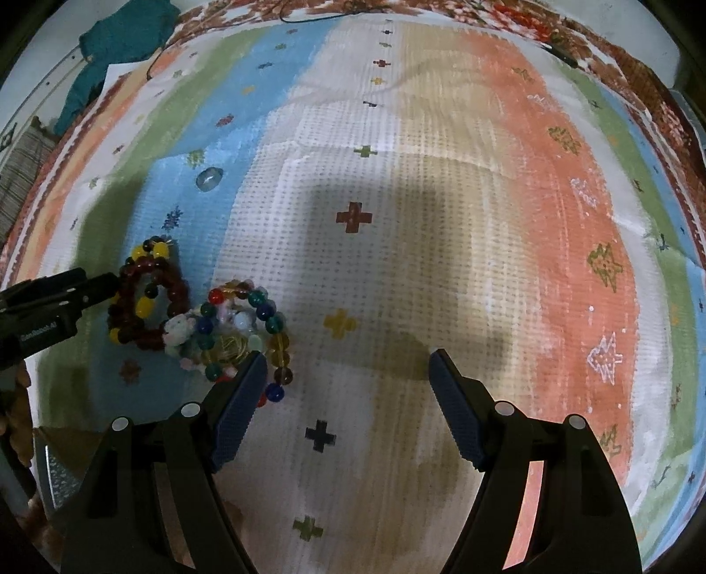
Query: Along the viewing direction, how far away is the surface at (459, 228)?
Result: 14.8 cm
Query: So how far away from us is the surface at (287, 108) in this picture?
Result: 19.2 cm
Query: Give me the depth of the surface at (460, 283).
Result: 13.8 cm
Query: closer to camera: the surface at (505, 213) or the surface at (563, 417)?
Result: The surface at (563, 417)
Query: camera to the surface at (220, 349) distance pls
Result: 13.4 cm
Query: how far apart the surface at (352, 416) and the surface at (220, 349)
Result: 7.8 cm
Query: Kindly provide the distance between the surface at (505, 213) and the surface at (460, 283).
Result: 6.2 cm
Query: What depth would a depth sensor at the camera report for the surface at (352, 416)?
Result: 12.0 cm
